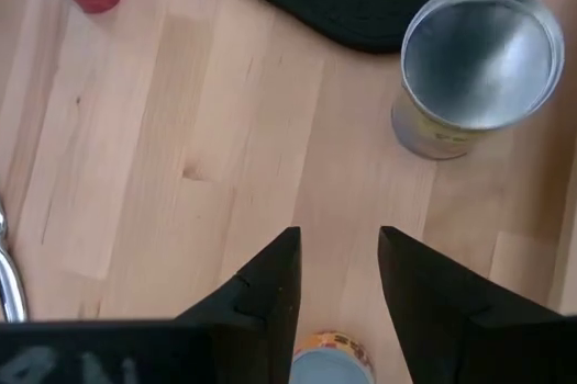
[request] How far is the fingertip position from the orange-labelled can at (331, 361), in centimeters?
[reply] 13.9
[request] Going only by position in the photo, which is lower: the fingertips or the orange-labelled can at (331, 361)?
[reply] the orange-labelled can at (331, 361)
